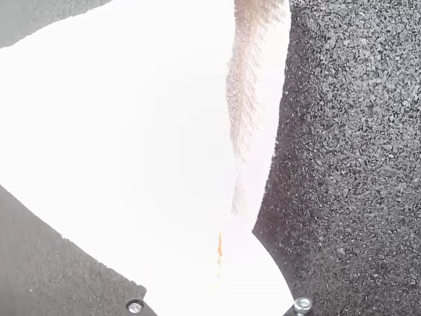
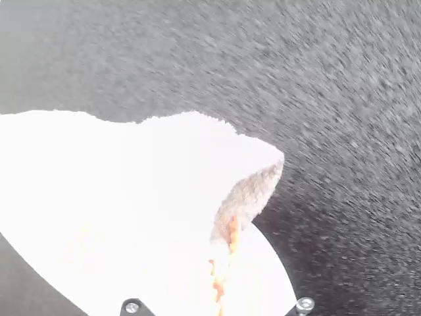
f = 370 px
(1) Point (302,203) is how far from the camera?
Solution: Depth: 0.153 metres.
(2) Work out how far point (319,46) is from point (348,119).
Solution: Straight line: 0.038 metres.
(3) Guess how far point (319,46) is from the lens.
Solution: 0.155 metres from the camera.
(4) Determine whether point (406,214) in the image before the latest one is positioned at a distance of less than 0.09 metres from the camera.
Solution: No.
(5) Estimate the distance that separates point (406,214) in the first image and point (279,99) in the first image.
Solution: Straight line: 0.067 metres.
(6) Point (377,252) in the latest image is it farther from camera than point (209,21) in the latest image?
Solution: No.
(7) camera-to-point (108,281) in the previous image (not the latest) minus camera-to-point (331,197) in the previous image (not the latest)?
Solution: By about 0.071 metres.
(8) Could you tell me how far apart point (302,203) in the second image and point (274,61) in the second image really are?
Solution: Best guess: 0.069 metres.
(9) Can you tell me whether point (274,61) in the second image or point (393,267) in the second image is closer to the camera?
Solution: Point (393,267) in the second image is closest.
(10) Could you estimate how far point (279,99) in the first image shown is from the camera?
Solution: Somewhere near 0.140 metres.
